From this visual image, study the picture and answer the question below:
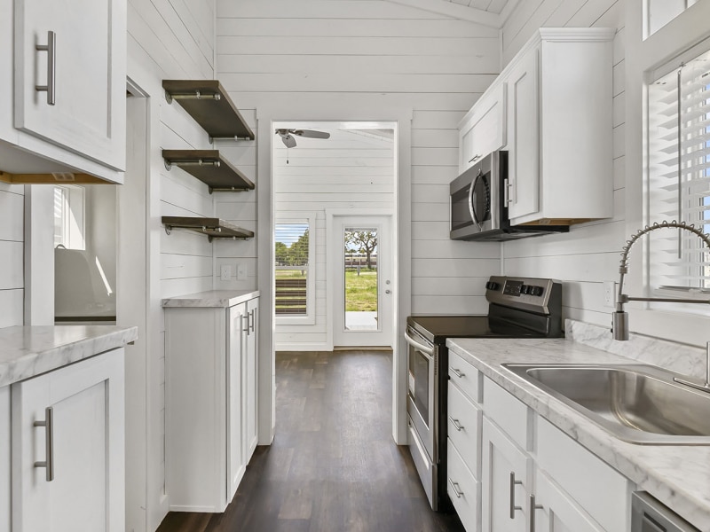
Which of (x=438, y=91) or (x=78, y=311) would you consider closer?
(x=78, y=311)

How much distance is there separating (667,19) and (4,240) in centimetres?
233

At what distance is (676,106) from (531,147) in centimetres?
52

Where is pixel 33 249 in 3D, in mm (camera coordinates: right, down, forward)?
(-936, -47, 1238)

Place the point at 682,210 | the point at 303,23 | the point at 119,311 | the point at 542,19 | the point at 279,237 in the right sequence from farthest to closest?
the point at 279,237
the point at 303,23
the point at 542,19
the point at 119,311
the point at 682,210

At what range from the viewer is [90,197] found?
2619 millimetres

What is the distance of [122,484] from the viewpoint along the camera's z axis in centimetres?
118

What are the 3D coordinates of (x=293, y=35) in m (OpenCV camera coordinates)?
(-0.44, -1.62, 3.03)

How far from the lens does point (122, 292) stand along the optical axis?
1.95 m

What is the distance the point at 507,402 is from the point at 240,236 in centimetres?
199

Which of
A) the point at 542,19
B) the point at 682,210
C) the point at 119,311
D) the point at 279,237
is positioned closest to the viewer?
the point at 682,210

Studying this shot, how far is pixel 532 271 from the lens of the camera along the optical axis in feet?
8.55

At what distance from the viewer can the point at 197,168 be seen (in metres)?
2.38

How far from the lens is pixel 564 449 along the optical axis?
3.49ft

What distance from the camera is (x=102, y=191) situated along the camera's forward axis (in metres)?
2.67

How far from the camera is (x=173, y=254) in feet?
7.48

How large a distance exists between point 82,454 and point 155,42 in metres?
1.87

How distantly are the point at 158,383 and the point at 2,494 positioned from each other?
1375mm

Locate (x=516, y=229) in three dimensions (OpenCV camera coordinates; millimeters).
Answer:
(821, -187, 2206)

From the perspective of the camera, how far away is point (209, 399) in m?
2.14

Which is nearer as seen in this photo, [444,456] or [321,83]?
[444,456]

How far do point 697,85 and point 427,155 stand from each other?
5.71ft

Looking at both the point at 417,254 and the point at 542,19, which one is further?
the point at 417,254
